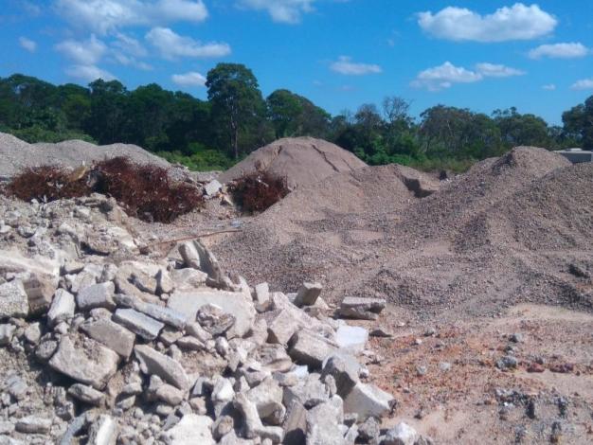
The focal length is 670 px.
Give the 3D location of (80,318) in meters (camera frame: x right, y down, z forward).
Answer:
(-1.45, 0.65, 4.53)

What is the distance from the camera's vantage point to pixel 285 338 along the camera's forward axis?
17.4 feet

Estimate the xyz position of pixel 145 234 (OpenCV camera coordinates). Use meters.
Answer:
(-2.40, 0.19, 10.70)

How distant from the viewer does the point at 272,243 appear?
968 cm

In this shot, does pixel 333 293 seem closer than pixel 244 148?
Yes

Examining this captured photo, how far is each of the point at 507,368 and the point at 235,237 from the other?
5.70 m

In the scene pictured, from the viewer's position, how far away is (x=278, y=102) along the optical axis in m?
31.4

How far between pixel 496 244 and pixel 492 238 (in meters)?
0.20

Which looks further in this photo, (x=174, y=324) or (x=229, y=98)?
(x=229, y=98)

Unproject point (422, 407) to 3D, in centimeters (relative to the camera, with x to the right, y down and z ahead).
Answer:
(86, 126, 459)

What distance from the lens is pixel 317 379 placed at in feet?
14.7

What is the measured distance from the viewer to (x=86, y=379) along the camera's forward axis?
4.18 m

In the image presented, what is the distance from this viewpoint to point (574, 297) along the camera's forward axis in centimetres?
674

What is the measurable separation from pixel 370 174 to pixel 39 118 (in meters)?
21.4

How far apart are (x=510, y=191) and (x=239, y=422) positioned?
737 cm

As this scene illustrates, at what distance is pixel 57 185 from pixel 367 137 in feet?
46.5

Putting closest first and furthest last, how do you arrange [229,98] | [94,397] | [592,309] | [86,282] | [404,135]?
[94,397], [86,282], [592,309], [404,135], [229,98]

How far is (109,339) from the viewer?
14.4 ft

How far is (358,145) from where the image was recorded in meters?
23.6

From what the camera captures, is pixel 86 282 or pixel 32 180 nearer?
pixel 86 282

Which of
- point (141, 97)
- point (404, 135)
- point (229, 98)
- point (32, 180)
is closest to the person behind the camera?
point (32, 180)

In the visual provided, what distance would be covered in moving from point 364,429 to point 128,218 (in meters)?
7.52

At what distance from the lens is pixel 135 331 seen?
449cm
